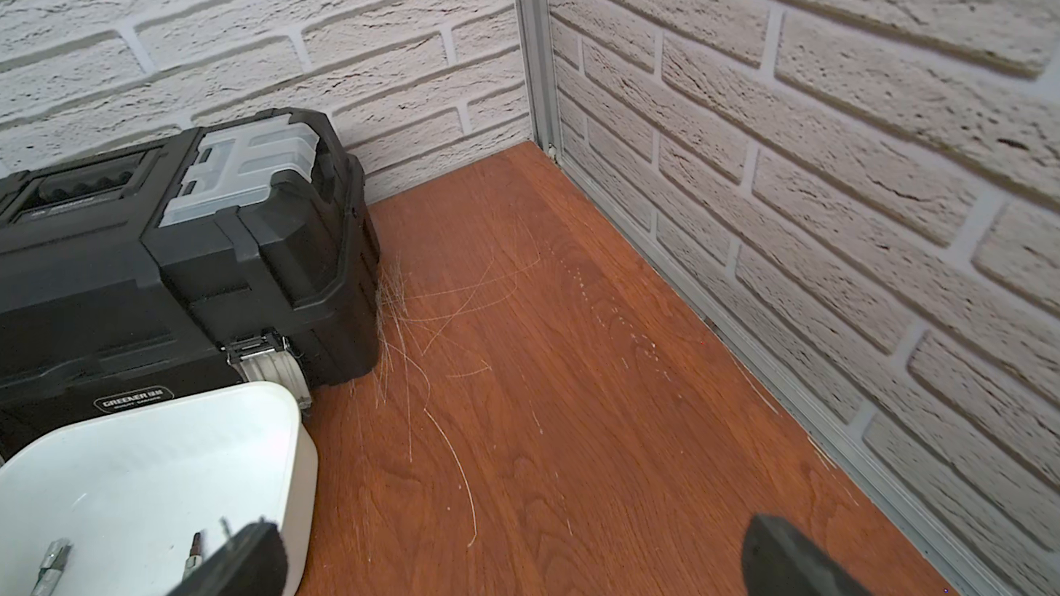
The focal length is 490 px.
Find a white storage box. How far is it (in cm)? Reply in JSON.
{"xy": [130, 480], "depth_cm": 40.8}
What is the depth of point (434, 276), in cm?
53.3
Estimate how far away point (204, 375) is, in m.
0.39
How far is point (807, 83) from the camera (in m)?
0.30
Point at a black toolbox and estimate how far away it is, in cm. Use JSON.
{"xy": [169, 268], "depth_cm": 34.0}
